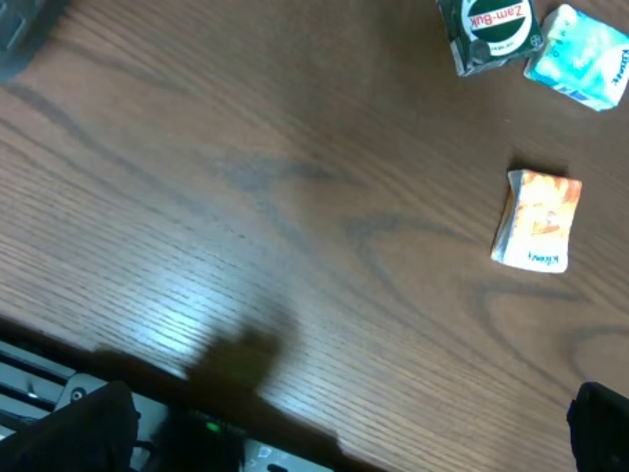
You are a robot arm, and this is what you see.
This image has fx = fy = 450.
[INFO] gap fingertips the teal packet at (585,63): 0.349 m
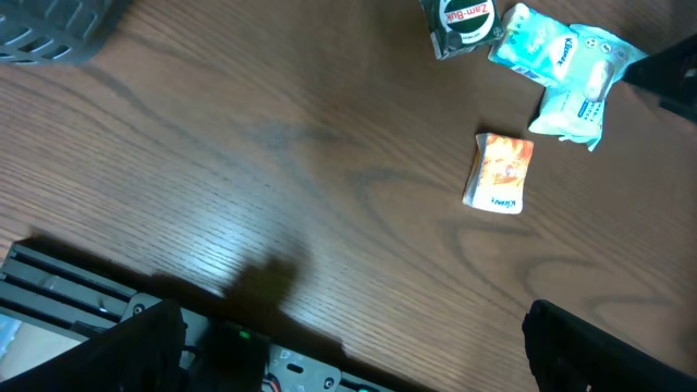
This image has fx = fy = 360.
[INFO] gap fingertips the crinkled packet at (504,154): 0.292 m
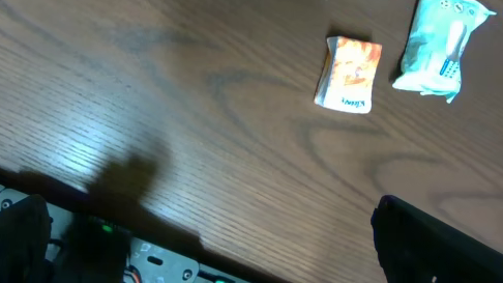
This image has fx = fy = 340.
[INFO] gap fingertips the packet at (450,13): 0.415 m
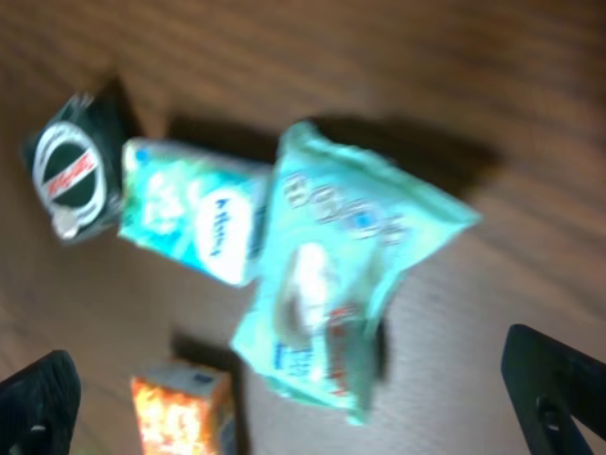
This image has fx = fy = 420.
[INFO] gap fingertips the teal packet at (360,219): 0.072 m
